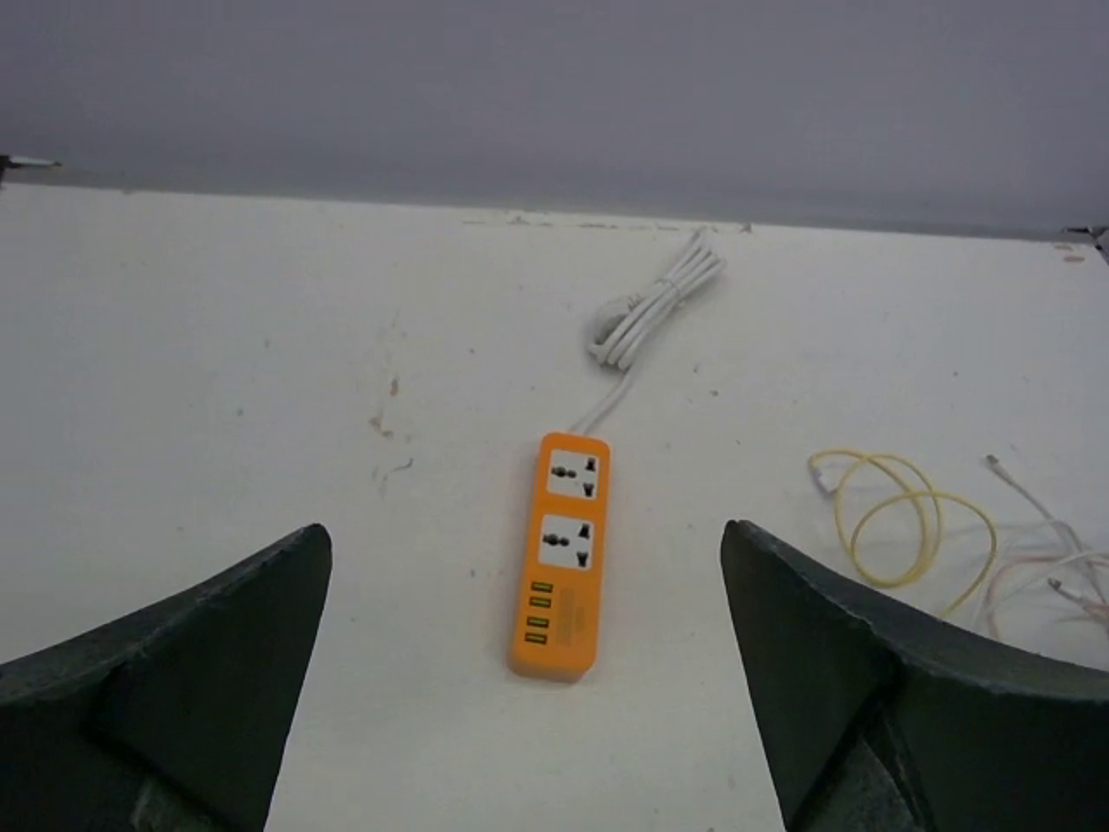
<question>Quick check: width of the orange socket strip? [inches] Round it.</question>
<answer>Approximately 2 inches.</answer>
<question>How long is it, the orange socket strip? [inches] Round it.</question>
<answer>About 6 inches, I think.</answer>
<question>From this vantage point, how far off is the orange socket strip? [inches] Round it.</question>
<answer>Its depth is about 16 inches.</answer>
